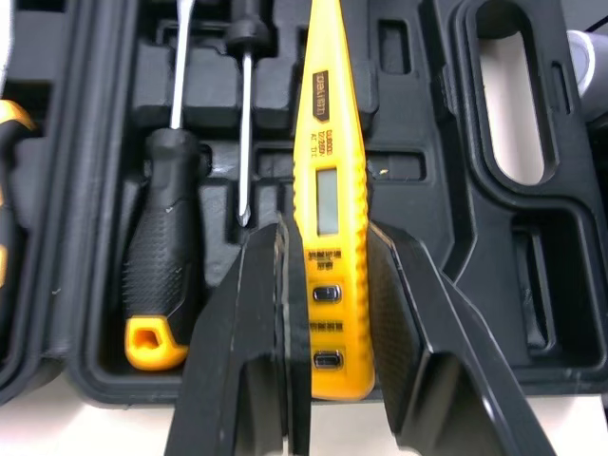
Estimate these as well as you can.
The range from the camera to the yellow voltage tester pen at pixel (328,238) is 8.8 centimeters.
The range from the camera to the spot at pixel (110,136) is 14.0 centimeters.
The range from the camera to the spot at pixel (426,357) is 5.7 centimeters.
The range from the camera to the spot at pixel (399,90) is 16.3 centimeters.
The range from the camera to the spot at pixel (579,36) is 15.8 centimeters.
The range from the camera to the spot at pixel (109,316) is 12.4 centimeters.
